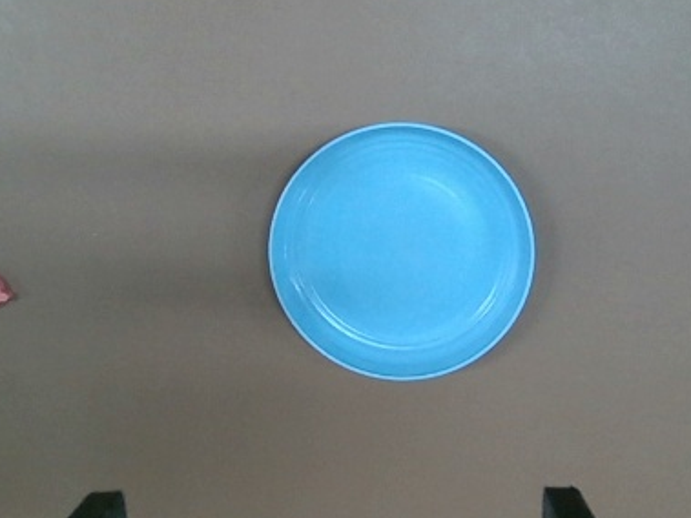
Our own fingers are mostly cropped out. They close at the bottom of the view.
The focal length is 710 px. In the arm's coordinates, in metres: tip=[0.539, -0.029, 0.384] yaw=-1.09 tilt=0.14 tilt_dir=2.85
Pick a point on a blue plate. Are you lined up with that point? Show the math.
Blue plate: at (403, 250)
Going straight down, the gripper lands at: (412, 212)
Error right in the picture ≈ -0.006 m
Error up in the picture ≈ -0.029 m
Picture right, in the arm's axes = (cos(yaw), sin(yaw)) = (cos(-1.09), sin(-1.09)) = (0.462, -0.887)
Picture up, in the arm's axes = (-sin(yaw), cos(yaw)) = (0.887, 0.462)
Move = error right × picture right + error up × picture up = -0.006 × (0.462, -0.887) + (-0.029) × (0.887, 0.462) = (-0.028, -0.008) m
Goal = tip + move = (0.539, -0.029) + (-0.028, -0.008) = (0.511, -0.037) m
Length of the move = √((-0.028)² + (-0.008)²) = 0.029 m
Lined up (within 0.02 m)? 0.029 ≥ 0.02, so no
